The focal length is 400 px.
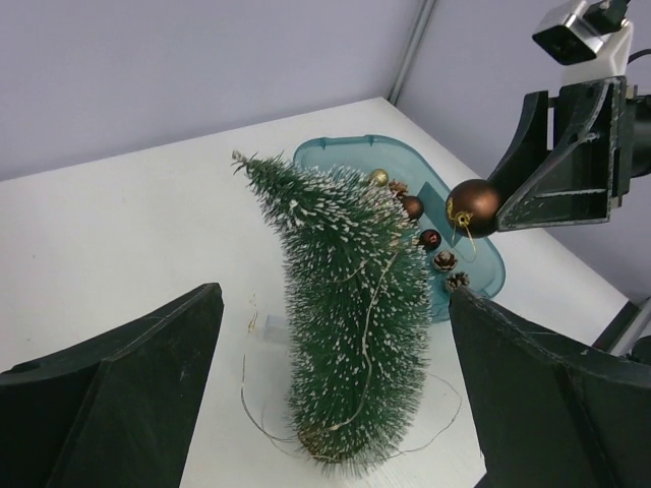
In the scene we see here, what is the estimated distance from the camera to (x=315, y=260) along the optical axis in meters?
0.205

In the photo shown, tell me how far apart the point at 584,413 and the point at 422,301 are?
0.173m

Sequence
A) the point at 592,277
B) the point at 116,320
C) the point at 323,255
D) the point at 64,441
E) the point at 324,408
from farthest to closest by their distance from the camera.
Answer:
the point at 592,277 → the point at 116,320 → the point at 324,408 → the point at 323,255 → the point at 64,441

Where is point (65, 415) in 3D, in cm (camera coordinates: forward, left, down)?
(6.5, 4.4, 2.8)

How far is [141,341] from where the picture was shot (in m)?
0.091

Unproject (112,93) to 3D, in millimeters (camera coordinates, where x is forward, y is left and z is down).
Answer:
(599, 333, -231)

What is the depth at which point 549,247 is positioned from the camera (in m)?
0.779

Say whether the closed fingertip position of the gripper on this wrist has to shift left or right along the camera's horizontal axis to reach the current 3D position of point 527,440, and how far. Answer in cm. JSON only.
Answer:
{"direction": "right", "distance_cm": 4.3}

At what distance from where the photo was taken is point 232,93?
737mm

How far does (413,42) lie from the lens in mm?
936

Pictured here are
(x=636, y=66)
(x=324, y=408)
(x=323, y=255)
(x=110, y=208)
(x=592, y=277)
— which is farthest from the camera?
(x=592, y=277)

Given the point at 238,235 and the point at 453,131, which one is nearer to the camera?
the point at 238,235

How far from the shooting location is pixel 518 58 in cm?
78.5

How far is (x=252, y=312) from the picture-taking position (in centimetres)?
53.7

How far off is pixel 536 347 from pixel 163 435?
93 mm

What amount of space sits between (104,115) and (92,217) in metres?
0.167

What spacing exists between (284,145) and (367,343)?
0.618 meters

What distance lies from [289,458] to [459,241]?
0.423 m

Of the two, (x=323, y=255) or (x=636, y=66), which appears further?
(x=636, y=66)

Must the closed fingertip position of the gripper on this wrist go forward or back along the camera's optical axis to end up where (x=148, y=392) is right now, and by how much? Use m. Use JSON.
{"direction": "back", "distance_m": 0.056}

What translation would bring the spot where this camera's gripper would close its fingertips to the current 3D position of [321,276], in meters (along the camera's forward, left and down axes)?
(0.065, 0.006, -0.002)

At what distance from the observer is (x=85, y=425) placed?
70mm

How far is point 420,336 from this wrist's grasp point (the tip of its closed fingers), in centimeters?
13.0

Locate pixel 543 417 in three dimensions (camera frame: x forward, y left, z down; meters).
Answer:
(0.081, -0.044, 0.036)

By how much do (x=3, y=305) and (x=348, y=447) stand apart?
433mm

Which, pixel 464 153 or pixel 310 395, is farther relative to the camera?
pixel 464 153

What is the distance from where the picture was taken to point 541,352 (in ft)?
0.276
